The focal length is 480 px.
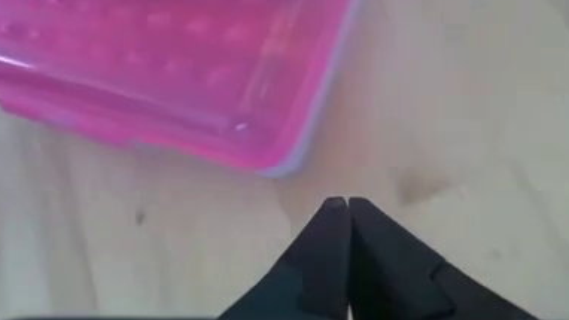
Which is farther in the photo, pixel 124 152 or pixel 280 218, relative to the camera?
pixel 124 152

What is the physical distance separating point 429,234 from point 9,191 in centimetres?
21.2

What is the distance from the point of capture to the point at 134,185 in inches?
9.21

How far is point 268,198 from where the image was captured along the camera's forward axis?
0.210 meters

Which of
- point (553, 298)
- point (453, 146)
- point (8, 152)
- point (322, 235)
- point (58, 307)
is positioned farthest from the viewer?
point (8, 152)

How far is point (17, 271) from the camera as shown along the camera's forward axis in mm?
239

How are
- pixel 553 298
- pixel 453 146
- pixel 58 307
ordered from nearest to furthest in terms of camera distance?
pixel 553 298 < pixel 453 146 < pixel 58 307

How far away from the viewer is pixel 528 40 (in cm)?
19.7

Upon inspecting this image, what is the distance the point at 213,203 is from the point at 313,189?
46 millimetres

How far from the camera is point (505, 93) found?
194 millimetres

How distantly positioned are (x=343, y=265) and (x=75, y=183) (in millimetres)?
206

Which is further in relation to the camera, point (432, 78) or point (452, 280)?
point (432, 78)

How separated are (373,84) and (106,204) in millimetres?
138

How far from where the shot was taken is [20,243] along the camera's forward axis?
0.244m

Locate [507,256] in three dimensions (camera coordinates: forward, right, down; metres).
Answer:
(0.176, 0.083, 0.036)

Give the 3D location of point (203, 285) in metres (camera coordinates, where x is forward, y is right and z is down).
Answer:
(0.208, -0.034, 0.053)

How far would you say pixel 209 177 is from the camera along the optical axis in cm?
22.2

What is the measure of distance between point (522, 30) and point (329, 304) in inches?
7.18

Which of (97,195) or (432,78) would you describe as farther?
(97,195)

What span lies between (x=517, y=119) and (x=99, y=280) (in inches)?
7.68

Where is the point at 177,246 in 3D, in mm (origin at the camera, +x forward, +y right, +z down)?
(217, -47, 38)

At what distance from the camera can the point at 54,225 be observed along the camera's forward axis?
0.241 m

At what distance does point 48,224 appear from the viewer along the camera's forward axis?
9.55 inches
